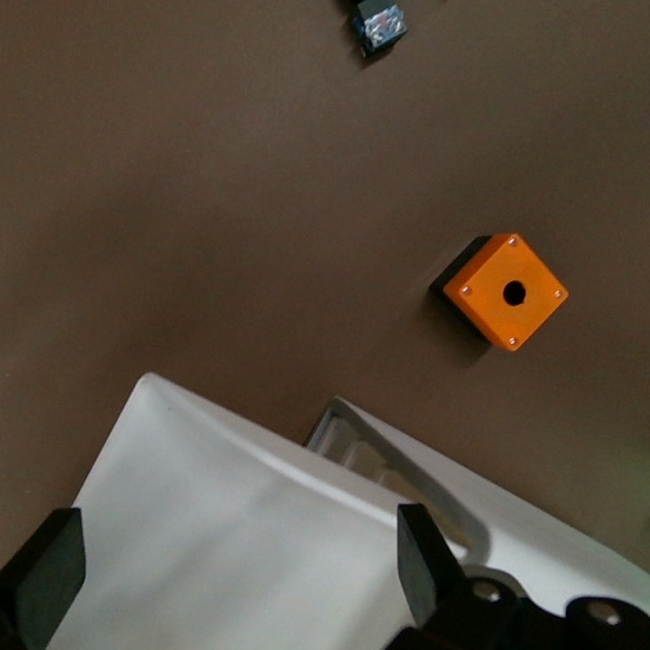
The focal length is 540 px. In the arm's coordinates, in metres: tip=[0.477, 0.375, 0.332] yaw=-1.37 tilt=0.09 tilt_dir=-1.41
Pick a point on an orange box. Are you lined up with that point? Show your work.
Orange box: at (498, 283)
Where the gripper would land: (234, 422)
Gap right in the image ≈ 0.232 m
Gap up in the image ≈ 0.053 m
Image right, in the arm's axes = (cos(yaw), sin(yaw)) = (cos(-1.37), sin(-1.37)) = (0.199, -0.980)
Image up, in the arm's axes = (-sin(yaw), cos(yaw)) = (0.980, 0.199)
Move = gap right × image right + gap up × image up = 0.232 × (0.199, -0.980) + 0.053 × (0.980, 0.199) = (0.098, -0.217) m
New position = tip + move = (0.477, 0.375) + (0.098, -0.217) = (0.575, 0.158) m
Length of the move = √(0.098² + (-0.217)²) = 0.238 m
Lined up (within 0.02 m)? 0.238 ≥ 0.02, so no
